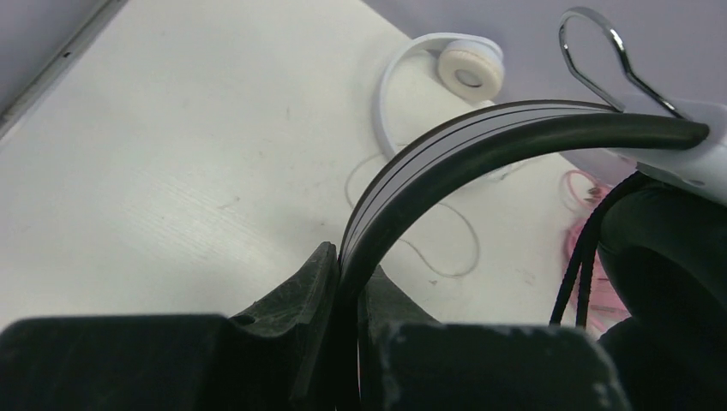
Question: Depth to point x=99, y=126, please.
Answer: roughly 14.0 inches

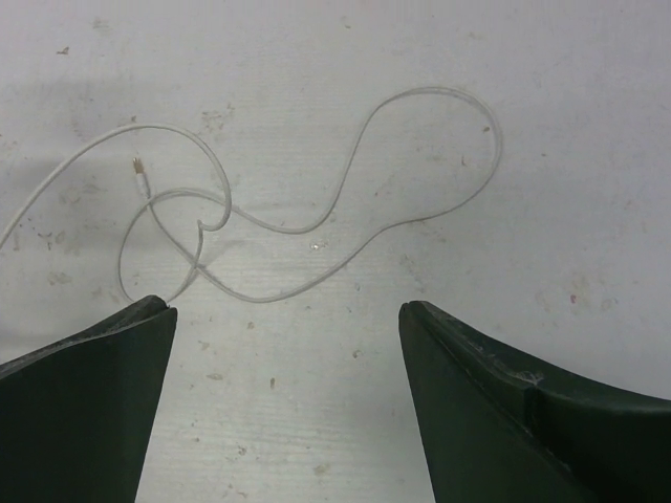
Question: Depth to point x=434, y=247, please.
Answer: roughly 12.9 inches

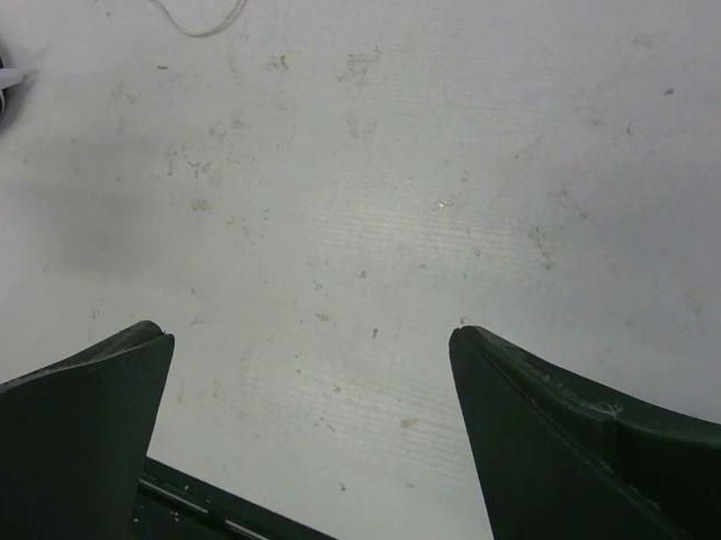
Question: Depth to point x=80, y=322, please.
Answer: roughly 17.6 inches

